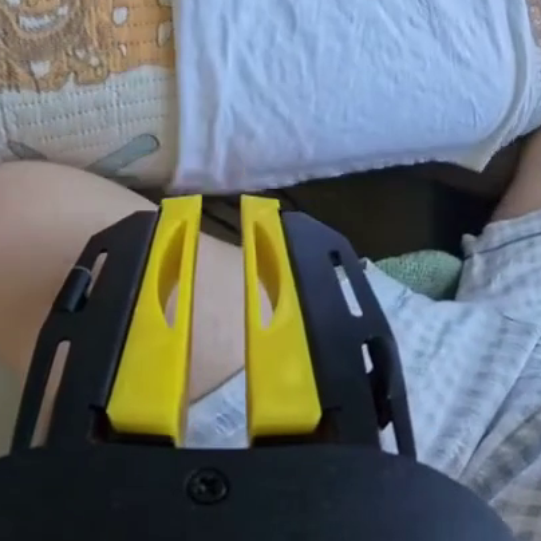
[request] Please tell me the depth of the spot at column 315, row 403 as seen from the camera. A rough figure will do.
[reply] Approx. 7 cm.
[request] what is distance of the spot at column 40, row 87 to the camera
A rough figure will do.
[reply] Approx. 24 cm.
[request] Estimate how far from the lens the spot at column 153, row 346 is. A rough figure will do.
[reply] Approx. 8 cm.
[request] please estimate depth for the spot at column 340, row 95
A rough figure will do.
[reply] Approx. 37 cm.
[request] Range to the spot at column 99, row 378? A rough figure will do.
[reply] Approx. 7 cm.
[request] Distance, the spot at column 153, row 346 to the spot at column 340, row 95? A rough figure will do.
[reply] Approx. 37 cm.
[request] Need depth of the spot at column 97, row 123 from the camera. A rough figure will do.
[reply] Approx. 28 cm.
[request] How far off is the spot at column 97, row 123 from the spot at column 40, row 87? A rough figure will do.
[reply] Approx. 6 cm.
